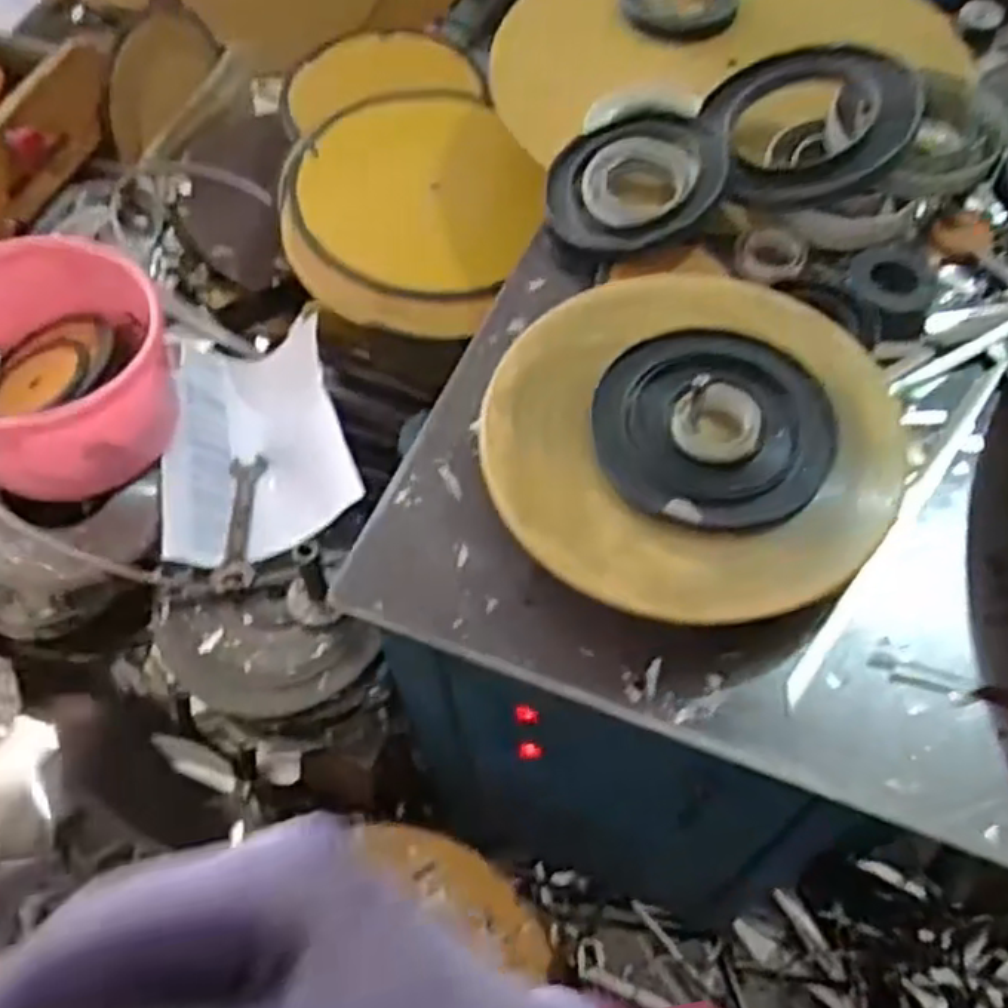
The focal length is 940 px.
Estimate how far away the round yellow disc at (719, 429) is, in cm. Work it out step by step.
Endpoints: (477, 448), (906, 448)
Real size ≈ 28.7 cm
Apparent size = 906 − 477 = 429 px
Distance = focal length × real size / apparent size = 940 × 28.7 / 429 = 62.9 cm
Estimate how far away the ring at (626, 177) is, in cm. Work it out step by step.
Endpoints: (546, 183), (726, 183)
Real size ≈ 15.6 cm
Apparent size = 726 − 546 = 180 px
Distance = focal length × real size / apparent size = 940 × 15.6 / 180 = 81.5 cm
